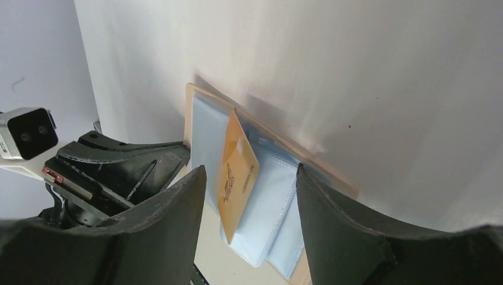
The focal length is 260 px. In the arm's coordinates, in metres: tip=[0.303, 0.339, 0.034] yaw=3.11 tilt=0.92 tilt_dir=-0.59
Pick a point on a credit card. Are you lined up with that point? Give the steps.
Credit card: pixel (238, 176)
Where the gripper would land, going straight down: (257, 168)
Error right in the image ≈ -0.015 m
Error up in the image ≈ -0.011 m
Image right, in the arm's axes = (cos(yaw), sin(yaw)) = (cos(3.11), sin(3.11)) = (-1.000, 0.032)
Image up, in the arm's axes = (-sin(yaw), cos(yaw)) = (-0.032, -1.000)
Move = error right × image right + error up × image up = -0.015 × (-1.000, 0.032) + (-0.011) × (-0.032, -1.000) = (0.015, 0.011) m
Target = tip + move = (0.303, 0.339) + (0.015, 0.011) = (0.318, 0.350) m
Distance to move = √(0.015² + 0.011²) = 0.019 m
Lined up (within 0.02 m)? 0.019 < 0.02, so yes
